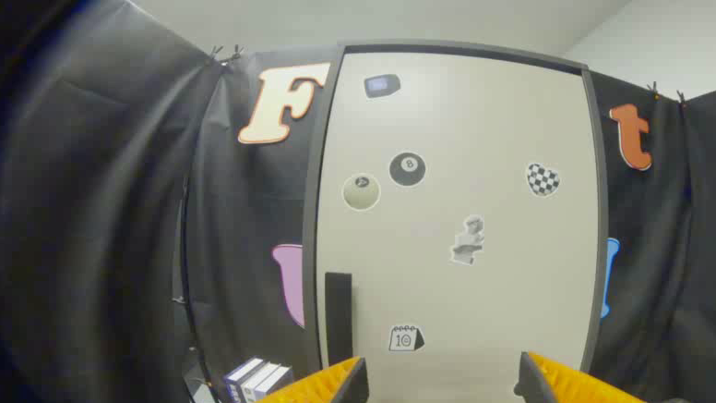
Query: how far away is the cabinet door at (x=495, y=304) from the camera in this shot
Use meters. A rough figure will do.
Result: Around 0.30 meters
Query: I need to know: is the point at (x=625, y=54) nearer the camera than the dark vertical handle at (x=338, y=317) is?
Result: Nope
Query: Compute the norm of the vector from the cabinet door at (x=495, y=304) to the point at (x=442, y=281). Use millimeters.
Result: Around 71 millimeters
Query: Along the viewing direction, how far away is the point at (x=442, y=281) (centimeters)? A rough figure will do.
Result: Around 32 centimeters
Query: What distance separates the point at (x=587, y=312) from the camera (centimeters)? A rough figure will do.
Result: Around 27 centimeters
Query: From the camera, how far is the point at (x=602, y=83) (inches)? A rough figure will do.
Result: Around 29 inches
